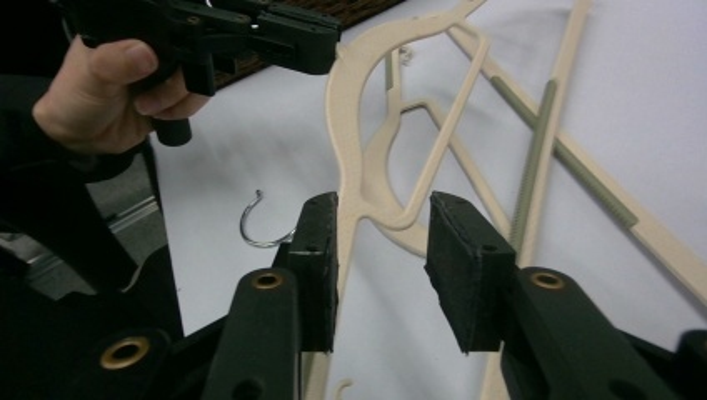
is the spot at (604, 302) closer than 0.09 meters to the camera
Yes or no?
No
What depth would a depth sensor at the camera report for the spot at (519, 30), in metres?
0.306 meters
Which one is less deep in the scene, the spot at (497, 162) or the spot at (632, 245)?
The spot at (632, 245)
